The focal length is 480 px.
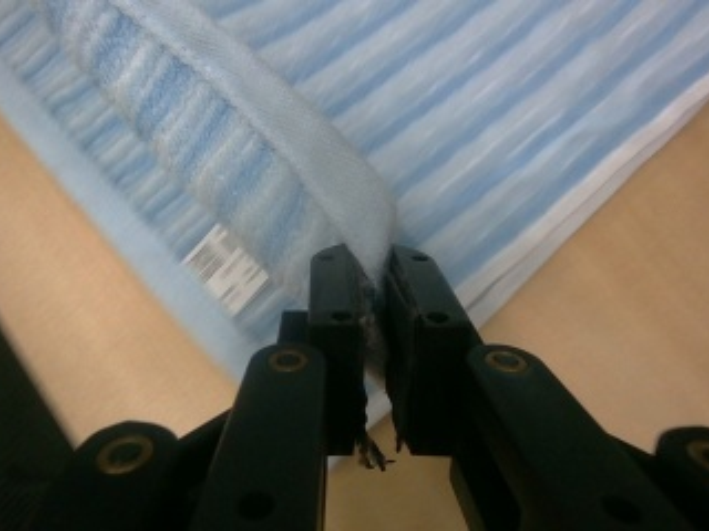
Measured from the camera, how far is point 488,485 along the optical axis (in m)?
0.07

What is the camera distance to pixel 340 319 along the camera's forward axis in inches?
3.21

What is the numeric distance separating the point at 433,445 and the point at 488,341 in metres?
0.09

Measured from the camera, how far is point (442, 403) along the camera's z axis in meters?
0.08

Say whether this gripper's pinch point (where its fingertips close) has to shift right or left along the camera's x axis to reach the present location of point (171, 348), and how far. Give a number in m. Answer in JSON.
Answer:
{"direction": "left", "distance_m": 0.060}

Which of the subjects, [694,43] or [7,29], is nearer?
[7,29]

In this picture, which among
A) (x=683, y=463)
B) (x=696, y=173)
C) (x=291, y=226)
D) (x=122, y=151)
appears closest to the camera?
(x=683, y=463)

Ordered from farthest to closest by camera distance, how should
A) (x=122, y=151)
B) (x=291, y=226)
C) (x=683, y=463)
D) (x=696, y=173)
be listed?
(x=696, y=173) → (x=122, y=151) → (x=291, y=226) → (x=683, y=463)

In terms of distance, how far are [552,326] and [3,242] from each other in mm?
188

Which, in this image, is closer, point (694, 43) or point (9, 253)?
point (9, 253)

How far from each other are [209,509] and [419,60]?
0.589 feet

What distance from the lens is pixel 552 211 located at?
7.03 inches

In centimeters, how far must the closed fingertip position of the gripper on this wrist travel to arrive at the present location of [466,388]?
4.4

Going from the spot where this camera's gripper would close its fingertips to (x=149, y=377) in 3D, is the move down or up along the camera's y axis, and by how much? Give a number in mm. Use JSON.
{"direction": "down", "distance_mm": 29}

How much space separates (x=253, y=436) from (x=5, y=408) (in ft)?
0.46

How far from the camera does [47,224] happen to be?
157mm

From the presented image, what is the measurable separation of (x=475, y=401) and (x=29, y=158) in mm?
171

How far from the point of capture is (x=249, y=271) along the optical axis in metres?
0.15

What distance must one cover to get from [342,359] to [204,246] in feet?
0.29

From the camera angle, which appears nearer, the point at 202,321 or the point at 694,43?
the point at 202,321

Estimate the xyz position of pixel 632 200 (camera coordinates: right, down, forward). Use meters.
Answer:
(0.102, -0.024, 0.184)

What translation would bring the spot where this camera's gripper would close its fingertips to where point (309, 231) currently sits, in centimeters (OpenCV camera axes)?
(-1.4, -1.6, 2.4)

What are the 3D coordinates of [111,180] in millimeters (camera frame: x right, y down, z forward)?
(-84, -30, 161)

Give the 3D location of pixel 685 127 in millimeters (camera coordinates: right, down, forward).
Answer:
(127, -54, 194)

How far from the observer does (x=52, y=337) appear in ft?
0.49

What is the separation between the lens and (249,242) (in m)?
0.14

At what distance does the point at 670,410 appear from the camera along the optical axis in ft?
0.54
